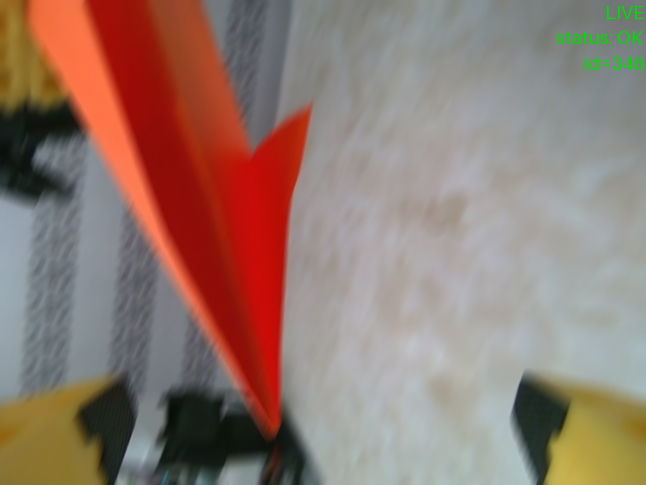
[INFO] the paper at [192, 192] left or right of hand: left
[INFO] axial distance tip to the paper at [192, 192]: 3 centimeters
